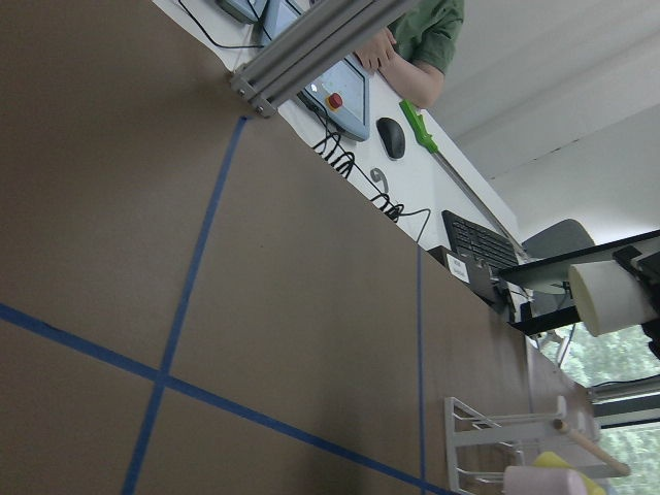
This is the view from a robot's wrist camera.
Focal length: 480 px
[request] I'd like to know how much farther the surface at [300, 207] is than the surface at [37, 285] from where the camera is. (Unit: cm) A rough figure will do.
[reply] roughly 28 centimeters
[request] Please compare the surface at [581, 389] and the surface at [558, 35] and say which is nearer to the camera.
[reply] the surface at [581, 389]
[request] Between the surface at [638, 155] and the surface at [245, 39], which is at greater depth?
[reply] the surface at [638, 155]
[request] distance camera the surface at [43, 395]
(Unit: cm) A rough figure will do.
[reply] roughly 34 centimeters
